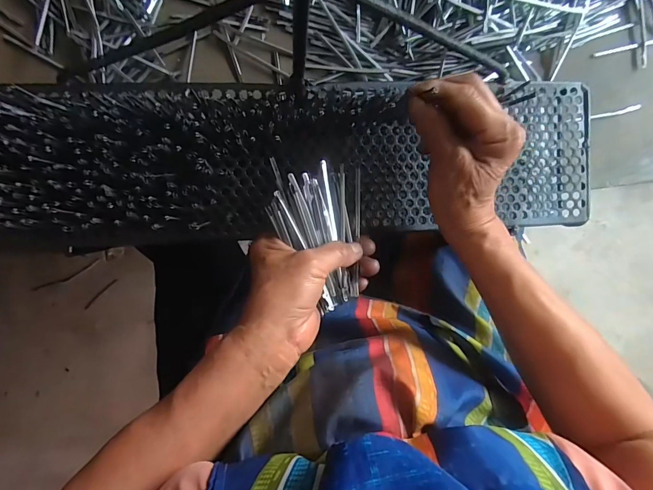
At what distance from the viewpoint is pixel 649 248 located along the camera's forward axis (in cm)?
103.9

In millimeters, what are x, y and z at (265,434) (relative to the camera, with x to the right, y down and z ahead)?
(-45, 141, 279)

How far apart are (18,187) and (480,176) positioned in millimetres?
364

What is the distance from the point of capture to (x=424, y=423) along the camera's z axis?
10.58 inches

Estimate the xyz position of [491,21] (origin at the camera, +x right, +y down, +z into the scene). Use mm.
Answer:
(188, -255, 428)

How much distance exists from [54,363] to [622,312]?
1484 mm

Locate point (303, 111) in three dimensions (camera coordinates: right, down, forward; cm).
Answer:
(-2.1, -12.6, 35.6)

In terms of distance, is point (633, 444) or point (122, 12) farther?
point (122, 12)

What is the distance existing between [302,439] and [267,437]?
0.108 feet

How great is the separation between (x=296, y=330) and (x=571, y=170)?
332 millimetres

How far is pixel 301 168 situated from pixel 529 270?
0.220 metres

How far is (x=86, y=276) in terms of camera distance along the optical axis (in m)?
0.878

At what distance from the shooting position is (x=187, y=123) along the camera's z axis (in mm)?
312

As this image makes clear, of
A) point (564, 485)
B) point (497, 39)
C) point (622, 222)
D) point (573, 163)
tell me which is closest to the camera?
point (564, 485)

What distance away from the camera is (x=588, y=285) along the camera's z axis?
1030 millimetres

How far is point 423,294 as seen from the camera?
1.579ft

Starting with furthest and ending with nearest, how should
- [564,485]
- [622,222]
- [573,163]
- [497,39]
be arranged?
[622,222] > [497,39] > [573,163] > [564,485]

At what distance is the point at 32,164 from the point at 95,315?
0.709 metres

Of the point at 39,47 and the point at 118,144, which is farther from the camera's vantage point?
the point at 39,47

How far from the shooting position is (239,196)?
36.0cm

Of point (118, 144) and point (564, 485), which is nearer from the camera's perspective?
point (564, 485)

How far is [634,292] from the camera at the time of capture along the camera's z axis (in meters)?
1.046

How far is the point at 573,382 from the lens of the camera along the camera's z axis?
0.931 feet
